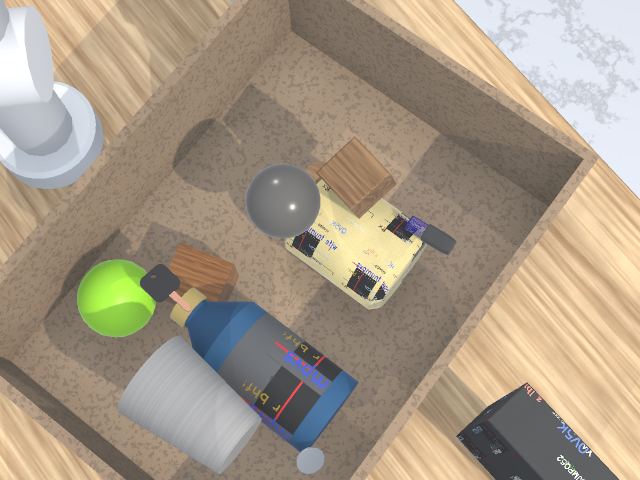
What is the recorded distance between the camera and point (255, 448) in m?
0.74

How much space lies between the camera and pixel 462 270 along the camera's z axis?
2.556 feet

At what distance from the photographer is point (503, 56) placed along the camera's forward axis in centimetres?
83.6

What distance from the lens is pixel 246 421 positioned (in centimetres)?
64.0

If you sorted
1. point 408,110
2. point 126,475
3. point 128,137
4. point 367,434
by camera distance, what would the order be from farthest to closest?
point 408,110 > point 367,434 > point 128,137 > point 126,475

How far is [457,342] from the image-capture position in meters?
0.65

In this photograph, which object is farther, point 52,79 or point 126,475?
point 52,79

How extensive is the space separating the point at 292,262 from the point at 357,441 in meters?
0.16

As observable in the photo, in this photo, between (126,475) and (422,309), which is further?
(422,309)

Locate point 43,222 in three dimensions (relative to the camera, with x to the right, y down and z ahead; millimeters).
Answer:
(-204, -13, 674)

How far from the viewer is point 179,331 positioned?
769mm

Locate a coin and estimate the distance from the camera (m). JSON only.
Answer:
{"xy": [310, 460], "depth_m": 0.672}

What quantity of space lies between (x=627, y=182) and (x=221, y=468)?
40.00 inches

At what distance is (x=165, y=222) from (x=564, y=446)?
1.275 ft

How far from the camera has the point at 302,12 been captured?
0.79 meters

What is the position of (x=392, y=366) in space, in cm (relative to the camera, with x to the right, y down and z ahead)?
(6.0, 10.5, 75.8)

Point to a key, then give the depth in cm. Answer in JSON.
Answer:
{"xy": [163, 285], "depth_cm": 70.3}

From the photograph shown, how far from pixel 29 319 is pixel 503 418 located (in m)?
0.39

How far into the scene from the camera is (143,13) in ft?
2.80
